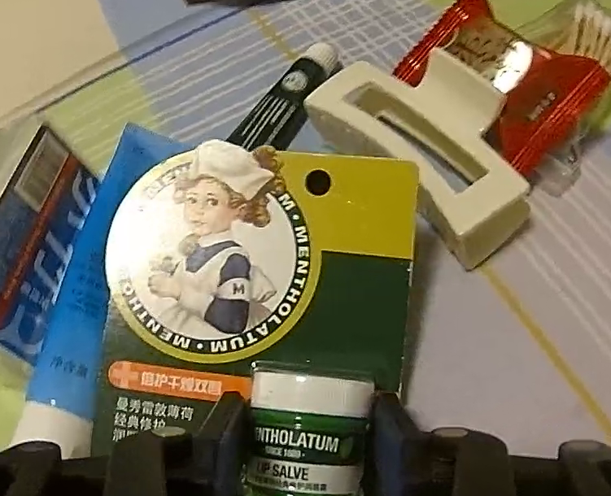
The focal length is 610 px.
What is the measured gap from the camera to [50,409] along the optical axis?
163 millimetres

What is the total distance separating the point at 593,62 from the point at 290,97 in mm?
119

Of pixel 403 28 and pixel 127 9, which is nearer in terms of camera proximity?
pixel 403 28

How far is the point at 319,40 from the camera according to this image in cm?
27.6

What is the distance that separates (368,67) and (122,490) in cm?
18.0

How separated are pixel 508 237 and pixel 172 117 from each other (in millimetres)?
153

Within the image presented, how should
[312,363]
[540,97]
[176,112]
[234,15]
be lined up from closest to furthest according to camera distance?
[312,363], [540,97], [176,112], [234,15]

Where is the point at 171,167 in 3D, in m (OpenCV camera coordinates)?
(-0.041, -0.024, 0.179)

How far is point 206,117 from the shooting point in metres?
0.258

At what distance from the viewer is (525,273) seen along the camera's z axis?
193mm

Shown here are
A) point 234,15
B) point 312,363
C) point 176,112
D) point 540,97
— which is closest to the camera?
point 312,363

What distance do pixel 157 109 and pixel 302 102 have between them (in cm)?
7.2

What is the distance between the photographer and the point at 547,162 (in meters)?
0.210

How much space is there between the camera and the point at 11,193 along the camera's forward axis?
0.177 metres

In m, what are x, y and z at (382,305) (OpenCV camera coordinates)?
(0.022, 0.016, 0.169)

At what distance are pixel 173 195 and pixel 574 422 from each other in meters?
0.139

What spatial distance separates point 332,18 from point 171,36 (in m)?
0.083

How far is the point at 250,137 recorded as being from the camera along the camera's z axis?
0.762 ft

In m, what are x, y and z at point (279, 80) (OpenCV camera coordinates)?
(-0.011, -0.070, 0.246)

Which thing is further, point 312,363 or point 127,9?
point 127,9

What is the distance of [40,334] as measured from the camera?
184 millimetres

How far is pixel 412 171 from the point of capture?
0.574 feet

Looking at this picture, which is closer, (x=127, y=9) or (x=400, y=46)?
(x=400, y=46)
